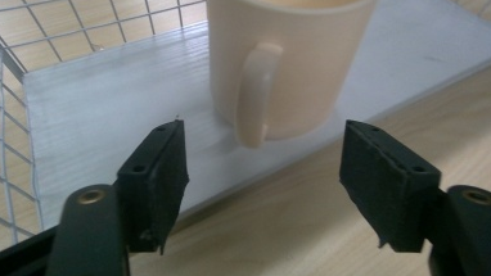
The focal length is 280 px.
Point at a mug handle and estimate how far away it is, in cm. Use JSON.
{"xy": [260, 67], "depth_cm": 11.1}
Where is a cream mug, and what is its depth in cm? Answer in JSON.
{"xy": [288, 14], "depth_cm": 10.8}
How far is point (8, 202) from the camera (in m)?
0.13
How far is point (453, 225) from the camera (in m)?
0.06
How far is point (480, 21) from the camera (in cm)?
27.5
